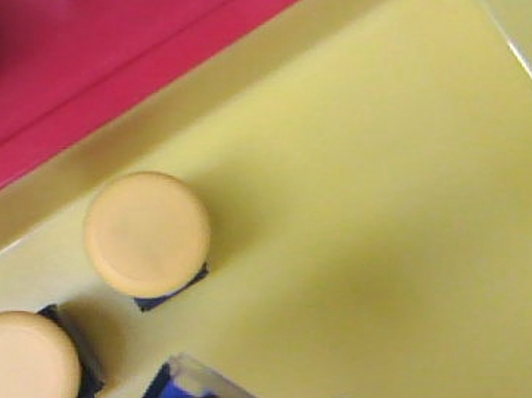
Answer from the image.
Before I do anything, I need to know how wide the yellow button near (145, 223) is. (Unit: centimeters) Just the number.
3.8
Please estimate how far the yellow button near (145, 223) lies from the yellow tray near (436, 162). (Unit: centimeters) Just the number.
14.4
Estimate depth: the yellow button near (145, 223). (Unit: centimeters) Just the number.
21.8
